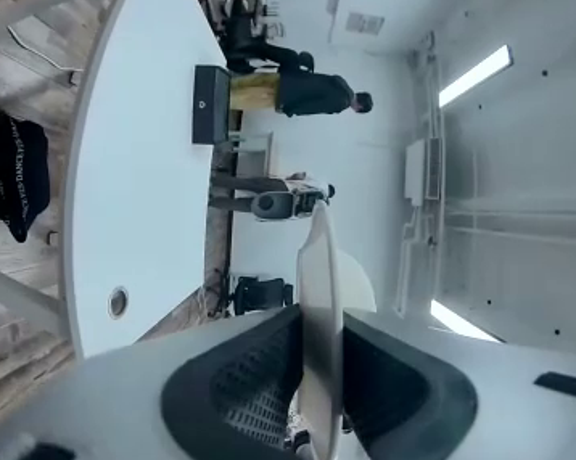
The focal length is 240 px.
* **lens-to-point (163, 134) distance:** 1.8 feet.
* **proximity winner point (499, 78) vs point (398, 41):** Point (499, 78).
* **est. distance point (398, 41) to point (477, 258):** 11.7 feet.
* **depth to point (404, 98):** 11.3 feet.
